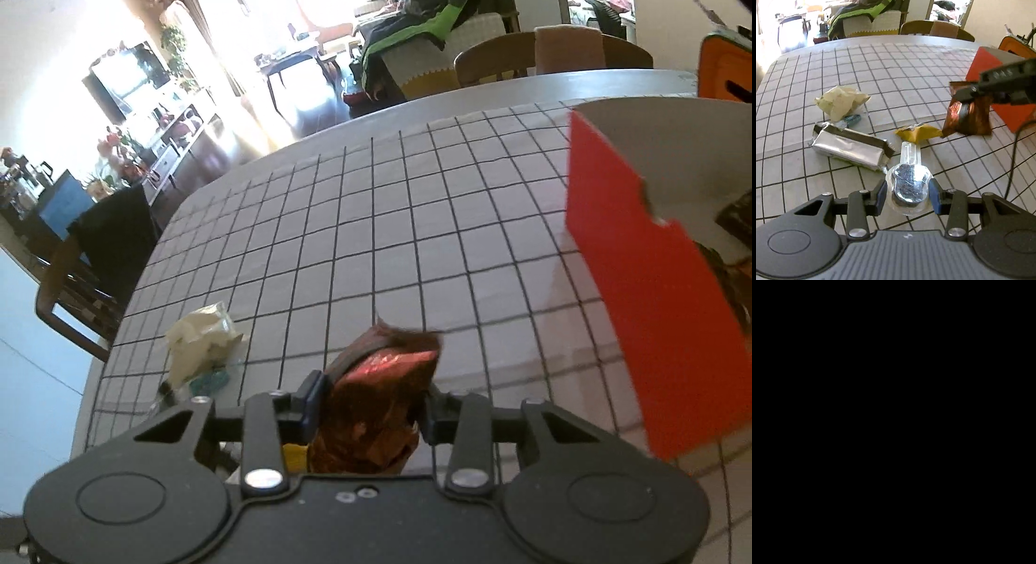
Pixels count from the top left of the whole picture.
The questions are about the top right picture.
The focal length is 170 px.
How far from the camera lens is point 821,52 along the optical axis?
1.383 ft

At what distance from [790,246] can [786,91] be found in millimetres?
366

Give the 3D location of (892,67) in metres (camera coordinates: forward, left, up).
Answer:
(0.399, 0.011, 0.181)

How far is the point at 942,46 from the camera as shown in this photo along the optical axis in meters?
0.559

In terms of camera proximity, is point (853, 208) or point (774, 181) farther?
point (774, 181)

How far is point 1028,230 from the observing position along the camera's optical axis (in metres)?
0.046

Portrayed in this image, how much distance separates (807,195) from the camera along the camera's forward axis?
19.2cm

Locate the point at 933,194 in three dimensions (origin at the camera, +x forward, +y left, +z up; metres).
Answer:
(0.110, -0.025, -0.037)

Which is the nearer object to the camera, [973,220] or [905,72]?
[973,220]

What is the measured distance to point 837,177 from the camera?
0.702 feet

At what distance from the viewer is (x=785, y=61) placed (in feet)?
1.267

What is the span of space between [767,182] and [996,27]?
142.3 cm

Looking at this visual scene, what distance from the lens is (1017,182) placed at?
240mm

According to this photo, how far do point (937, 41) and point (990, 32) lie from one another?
743mm

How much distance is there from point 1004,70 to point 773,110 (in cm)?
37.7

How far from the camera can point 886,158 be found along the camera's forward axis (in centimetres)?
23.3

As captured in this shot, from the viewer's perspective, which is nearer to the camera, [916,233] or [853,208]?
[916,233]

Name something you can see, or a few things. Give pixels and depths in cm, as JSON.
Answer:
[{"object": "small teal packet", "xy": [852, 120], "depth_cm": 26.2}, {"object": "crumpled cream wrapper", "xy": [842, 103], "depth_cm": 24.8}, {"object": "silver foil pack", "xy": [851, 147], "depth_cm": 22.2}, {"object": "yellow packet", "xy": [918, 132], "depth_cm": 23.9}, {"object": "red box", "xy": [1016, 114], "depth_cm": 29.7}]
